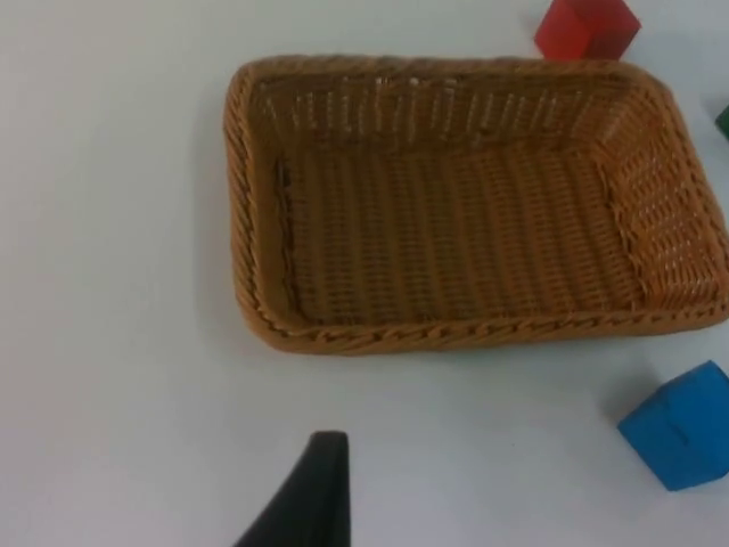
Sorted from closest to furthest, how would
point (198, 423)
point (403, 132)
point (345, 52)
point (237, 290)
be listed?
point (237, 290)
point (198, 423)
point (403, 132)
point (345, 52)

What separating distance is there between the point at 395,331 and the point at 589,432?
14.9 centimetres

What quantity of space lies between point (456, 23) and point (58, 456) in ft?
1.38

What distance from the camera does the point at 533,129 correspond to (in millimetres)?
490

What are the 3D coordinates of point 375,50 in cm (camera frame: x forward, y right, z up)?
(52.7, 0.5, 17.7)

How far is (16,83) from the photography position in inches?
17.92

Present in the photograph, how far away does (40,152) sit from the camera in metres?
0.44

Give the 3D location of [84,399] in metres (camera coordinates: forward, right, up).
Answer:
(0.375, -0.151, -0.060)

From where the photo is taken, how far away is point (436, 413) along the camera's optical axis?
408 millimetres

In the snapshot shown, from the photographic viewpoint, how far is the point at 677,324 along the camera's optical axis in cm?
39.1

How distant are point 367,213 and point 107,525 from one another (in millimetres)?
232

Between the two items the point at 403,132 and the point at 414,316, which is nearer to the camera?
the point at 414,316

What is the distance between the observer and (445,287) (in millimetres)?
436

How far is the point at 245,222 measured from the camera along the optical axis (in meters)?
0.37

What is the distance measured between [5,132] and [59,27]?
9.4cm

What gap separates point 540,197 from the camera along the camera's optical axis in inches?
18.91

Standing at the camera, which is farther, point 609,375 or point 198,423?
point 609,375

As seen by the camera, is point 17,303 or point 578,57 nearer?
point 17,303

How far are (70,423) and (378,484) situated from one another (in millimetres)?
166

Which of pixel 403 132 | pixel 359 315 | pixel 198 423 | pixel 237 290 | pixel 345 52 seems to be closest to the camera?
pixel 237 290

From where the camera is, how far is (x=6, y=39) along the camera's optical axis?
0.47m

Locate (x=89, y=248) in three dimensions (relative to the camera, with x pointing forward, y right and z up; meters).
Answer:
(0.413, -0.164, 0.022)

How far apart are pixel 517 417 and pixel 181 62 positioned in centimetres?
32.8
